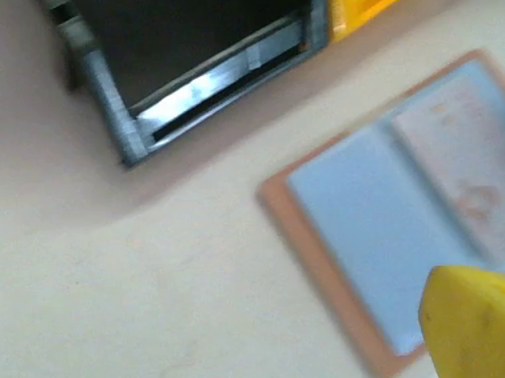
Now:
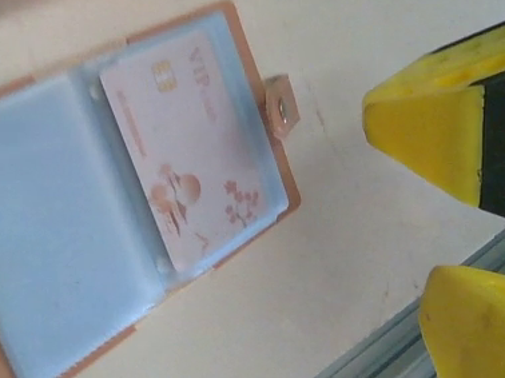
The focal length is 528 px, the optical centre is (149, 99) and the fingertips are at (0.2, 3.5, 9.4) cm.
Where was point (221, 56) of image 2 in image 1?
[484, 92]
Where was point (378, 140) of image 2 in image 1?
out of view
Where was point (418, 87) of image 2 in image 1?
out of view
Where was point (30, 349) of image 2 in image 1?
[390, 321]
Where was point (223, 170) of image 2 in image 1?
out of view
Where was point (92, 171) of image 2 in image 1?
[405, 190]
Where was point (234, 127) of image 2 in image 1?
out of view
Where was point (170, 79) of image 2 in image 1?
[447, 116]
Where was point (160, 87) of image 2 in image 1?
[441, 123]
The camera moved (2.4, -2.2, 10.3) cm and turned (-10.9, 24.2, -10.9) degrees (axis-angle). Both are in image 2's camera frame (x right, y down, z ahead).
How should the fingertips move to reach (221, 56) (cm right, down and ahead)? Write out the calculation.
Same point in image 1: (484, 92)
Lens distortion: small
Without the rotation = (484, 92) rotated by (10.9, -24.2, 10.9) degrees = (232, 34)
Shift in y = 34 - 56 = -22 px
Pixels from centre = 34 - 99 = -65 px
Depth = (focal length × move down - pixels from centre × move ahead) / shift = (528 × (-2.2) - (-65) × 10.3) / (-22) = (-1161.6 - (-669.5)) / (-22) = -492.1 / (-22) = 22.4 cm
Right of the camera = (x - centre x) × depth / focal length = (221 - 149) × 22.4 / 528 = 3.1 cm
Down from the camera = (y - centre y) × depth / focal length = (56 - 99) × 22.4 / 528 = -1.8 cm
From the fingertips = (right, down, depth) - fingertips = (3.1, -1.8, 22.4) - (0.2, 3.5, 9.4) = (2.9, -5.3, 13.0) cm
Would the fingertips close on that exact spot? no
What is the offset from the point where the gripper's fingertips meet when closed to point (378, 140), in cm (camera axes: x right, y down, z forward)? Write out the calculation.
Same point in image 1: out of view, so can't triangulate
Depth by eye ≈ 17.2 cm
Right of the camera = (x - centre x) × depth / focal length = (378 - 149) × 17.2 / 528 = 7.5 cm
Down from the camera = (y - centre y) × depth / focal length = (140 - 99) × 17.2 / 528 = 1.3 cm
From the fingertips = (right, down, depth) - fingertips = (7.5, 1.3, 17.2) - (0.2, 3.5, 9.4) = (7.3, -2.2, 7.8) cm
Would the fingertips close on that exact spot? no
